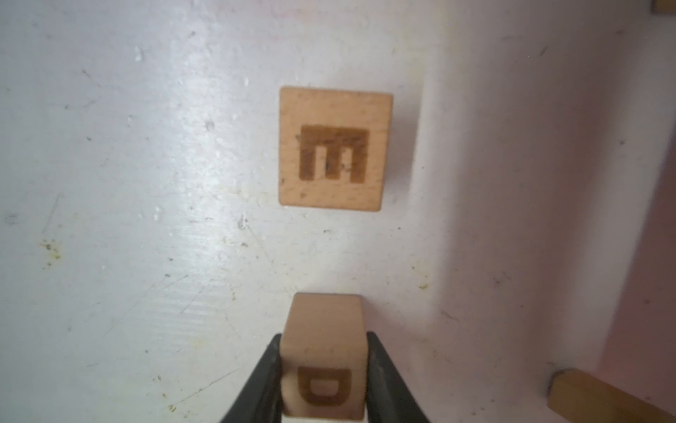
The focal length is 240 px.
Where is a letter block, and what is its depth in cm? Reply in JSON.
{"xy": [322, 344], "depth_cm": 7.9}
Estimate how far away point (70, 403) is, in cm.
12.5
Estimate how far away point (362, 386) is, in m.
0.079
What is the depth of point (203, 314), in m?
0.112
